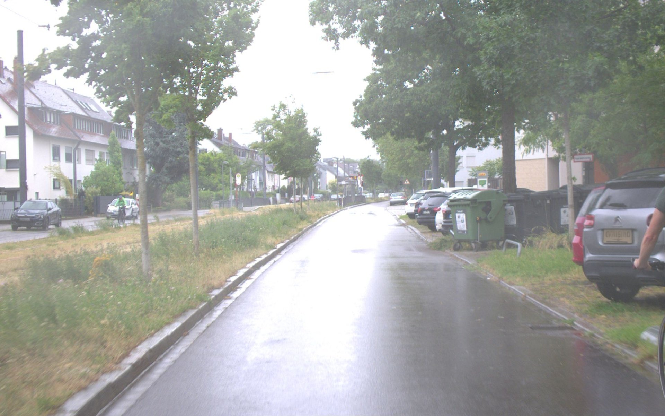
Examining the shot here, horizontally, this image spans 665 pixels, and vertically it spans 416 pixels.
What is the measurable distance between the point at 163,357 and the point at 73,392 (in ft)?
7.83

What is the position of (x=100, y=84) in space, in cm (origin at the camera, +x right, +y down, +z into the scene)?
(-340, -176, 1753)

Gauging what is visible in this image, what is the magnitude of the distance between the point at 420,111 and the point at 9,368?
53747mm

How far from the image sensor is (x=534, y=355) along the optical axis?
10.9 metres

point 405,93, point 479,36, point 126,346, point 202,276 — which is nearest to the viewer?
point 126,346

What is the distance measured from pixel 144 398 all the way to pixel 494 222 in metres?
20.3

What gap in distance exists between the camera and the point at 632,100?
41254 millimetres

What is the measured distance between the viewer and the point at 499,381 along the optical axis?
9.54 m

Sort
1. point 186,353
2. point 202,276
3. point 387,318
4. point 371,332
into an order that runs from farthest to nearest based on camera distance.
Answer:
point 202,276 → point 387,318 → point 371,332 → point 186,353

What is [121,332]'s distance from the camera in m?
10.6

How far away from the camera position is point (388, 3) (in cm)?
2934

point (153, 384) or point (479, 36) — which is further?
point (479, 36)

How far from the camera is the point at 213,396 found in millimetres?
8723

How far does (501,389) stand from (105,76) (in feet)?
32.9

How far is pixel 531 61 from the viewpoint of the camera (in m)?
24.0

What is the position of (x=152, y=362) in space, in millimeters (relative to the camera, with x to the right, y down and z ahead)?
(-1493, 1324, 9981)

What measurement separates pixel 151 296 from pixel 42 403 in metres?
5.36

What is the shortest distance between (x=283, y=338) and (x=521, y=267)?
907 cm

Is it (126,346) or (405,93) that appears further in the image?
(405,93)

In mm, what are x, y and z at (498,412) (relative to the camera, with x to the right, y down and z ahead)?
(1160, 1423, 8164)

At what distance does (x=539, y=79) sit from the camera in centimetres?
2241

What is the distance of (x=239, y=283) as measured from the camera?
18.0 m

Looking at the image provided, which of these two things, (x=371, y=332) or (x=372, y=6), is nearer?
(x=371, y=332)
